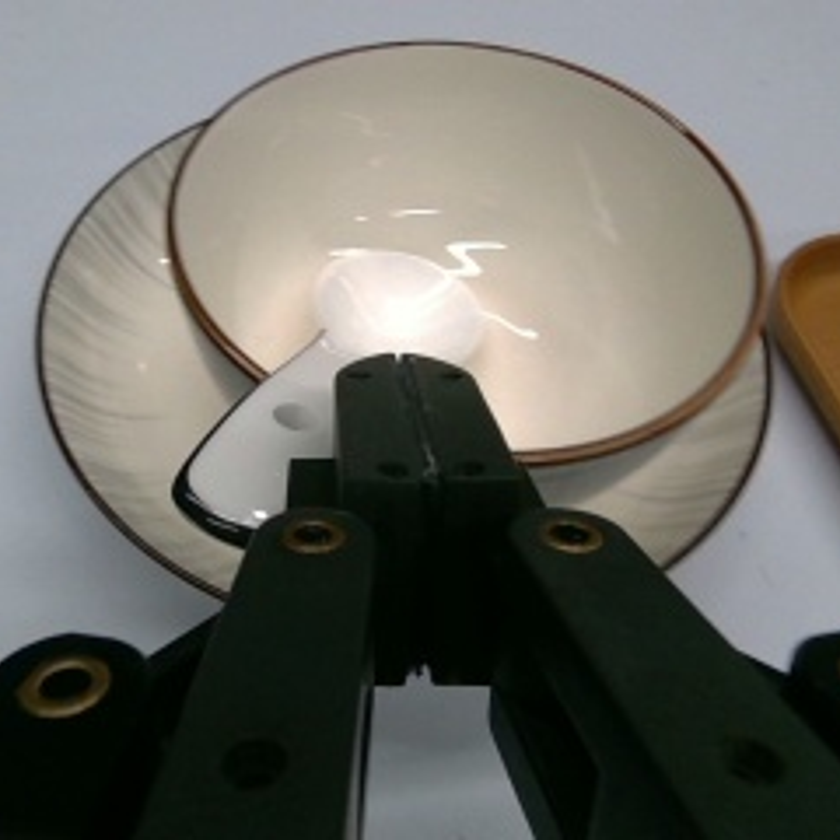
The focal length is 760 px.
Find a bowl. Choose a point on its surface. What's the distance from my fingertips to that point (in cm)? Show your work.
Where the fingertips would meet: pixel (414, 433), depth ≈ 11.2 cm
Bowl: pixel (467, 155), depth ≈ 18.8 cm
Forward = object depth − fingertip depth = 18.8 − 11.2 = 7.6 cm
Right of the fingertips ≈ 2.0 cm
Down from the fingertips ≈ -6.8 cm
Straight-line distance = √(forward² + right² + down²) = √(7.6² + 2.0² + (-6.8)²) = 10.4 cm
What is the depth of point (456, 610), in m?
0.086
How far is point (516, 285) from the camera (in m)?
0.195
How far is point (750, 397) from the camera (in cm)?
17.9
